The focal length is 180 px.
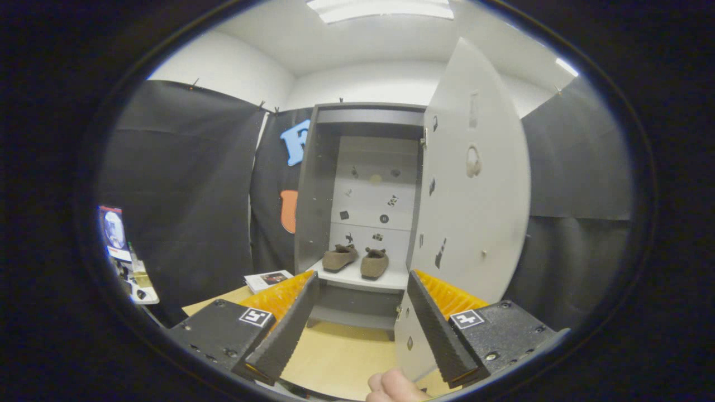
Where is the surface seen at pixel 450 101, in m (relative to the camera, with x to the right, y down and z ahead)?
(0.157, -0.208, 0.243)

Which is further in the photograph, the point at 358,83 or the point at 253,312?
the point at 358,83

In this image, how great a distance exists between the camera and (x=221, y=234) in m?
0.911

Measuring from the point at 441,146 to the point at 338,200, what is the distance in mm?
558

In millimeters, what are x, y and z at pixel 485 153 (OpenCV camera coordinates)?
(130, -60, 150)

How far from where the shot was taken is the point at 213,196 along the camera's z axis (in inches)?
33.61

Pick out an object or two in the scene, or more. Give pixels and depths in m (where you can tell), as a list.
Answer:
- grey shoe cabinet [321,185]: 0.669 m
- small booklet [268,278]: 0.773 m
- light wooden table [341,357]

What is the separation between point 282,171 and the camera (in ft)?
3.750

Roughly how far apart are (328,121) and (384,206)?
450mm

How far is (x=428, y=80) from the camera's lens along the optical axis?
4.414 feet

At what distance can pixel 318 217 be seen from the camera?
66.7cm

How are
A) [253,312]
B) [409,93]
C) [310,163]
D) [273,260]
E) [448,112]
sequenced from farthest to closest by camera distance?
[409,93] → [273,260] → [310,163] → [448,112] → [253,312]

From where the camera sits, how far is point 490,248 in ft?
0.412

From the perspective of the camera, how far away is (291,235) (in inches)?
42.15

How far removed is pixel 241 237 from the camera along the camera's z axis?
1.045 meters

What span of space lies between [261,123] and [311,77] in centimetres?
129.2

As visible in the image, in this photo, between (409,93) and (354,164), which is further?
(409,93)

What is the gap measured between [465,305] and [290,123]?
1495mm
